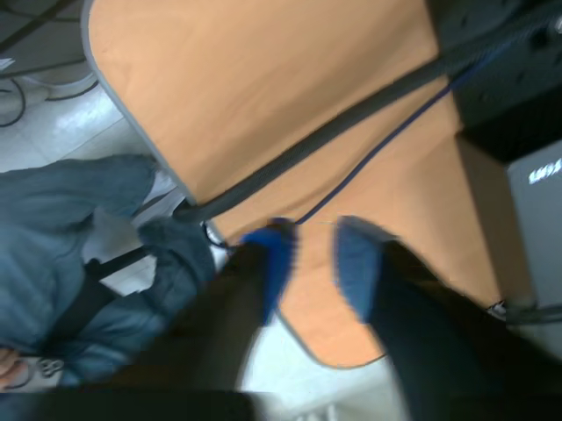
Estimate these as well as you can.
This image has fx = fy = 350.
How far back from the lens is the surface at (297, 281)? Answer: It's roughly 14.4 inches from the lens.
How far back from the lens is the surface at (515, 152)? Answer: It's roughly 9.3 inches from the lens.
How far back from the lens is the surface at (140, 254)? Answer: It's roughly 42.1 inches from the lens.
